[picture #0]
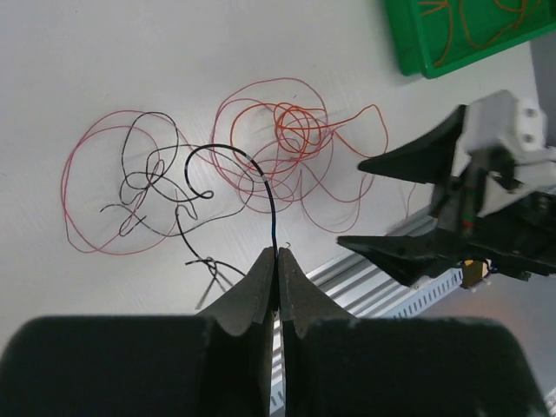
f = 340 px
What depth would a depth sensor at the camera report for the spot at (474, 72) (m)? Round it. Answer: 0.54 meters
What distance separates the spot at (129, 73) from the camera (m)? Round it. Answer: 0.37 meters
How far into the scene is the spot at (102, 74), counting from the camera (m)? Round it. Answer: 0.36 meters
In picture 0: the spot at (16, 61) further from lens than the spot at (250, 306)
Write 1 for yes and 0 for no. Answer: 1
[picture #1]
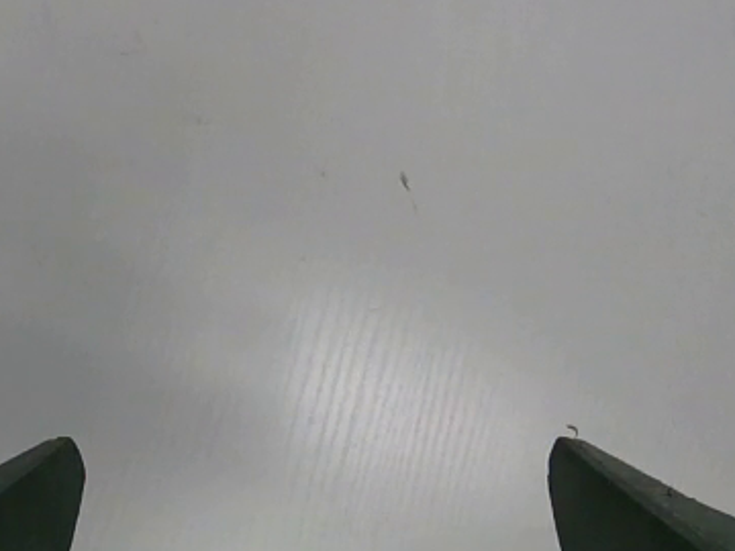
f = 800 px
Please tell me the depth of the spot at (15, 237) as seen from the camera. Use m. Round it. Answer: 0.29 meters
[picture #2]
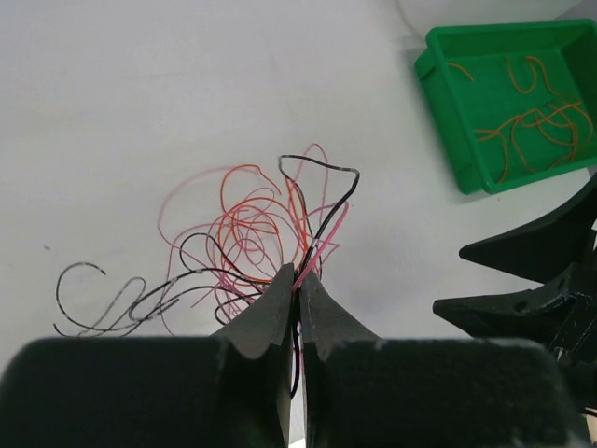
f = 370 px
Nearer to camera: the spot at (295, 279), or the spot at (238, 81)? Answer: The spot at (295, 279)
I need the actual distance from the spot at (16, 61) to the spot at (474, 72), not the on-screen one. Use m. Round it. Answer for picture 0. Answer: 0.63 meters
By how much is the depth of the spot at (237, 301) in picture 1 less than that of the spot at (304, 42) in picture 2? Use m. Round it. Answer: 0.20 meters
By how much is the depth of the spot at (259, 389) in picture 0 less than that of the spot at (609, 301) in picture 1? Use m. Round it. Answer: 0.29 meters
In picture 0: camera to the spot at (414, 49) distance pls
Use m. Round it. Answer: 0.44 meters
